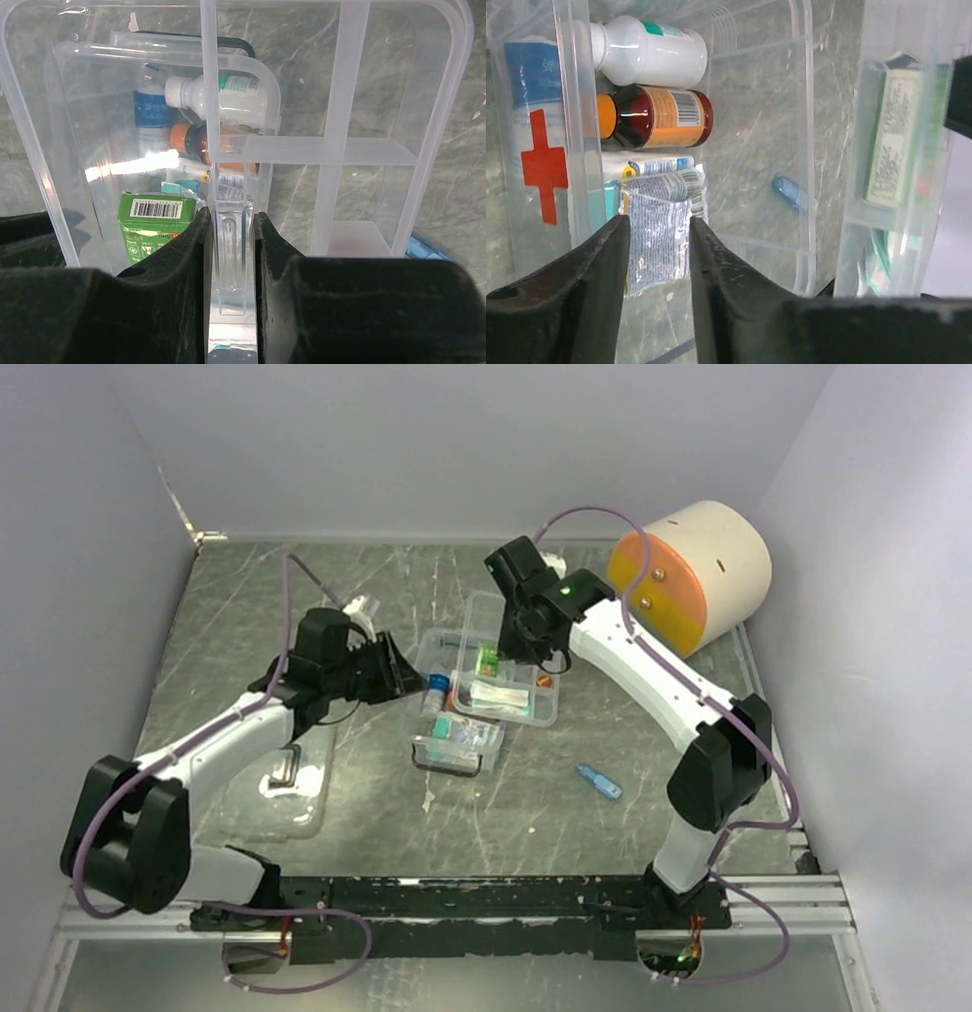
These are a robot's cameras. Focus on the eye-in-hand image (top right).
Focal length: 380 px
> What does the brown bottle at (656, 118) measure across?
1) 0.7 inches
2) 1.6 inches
2
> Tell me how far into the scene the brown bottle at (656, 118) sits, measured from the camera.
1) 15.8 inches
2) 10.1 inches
2
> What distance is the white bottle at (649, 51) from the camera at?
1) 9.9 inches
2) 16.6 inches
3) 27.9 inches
1
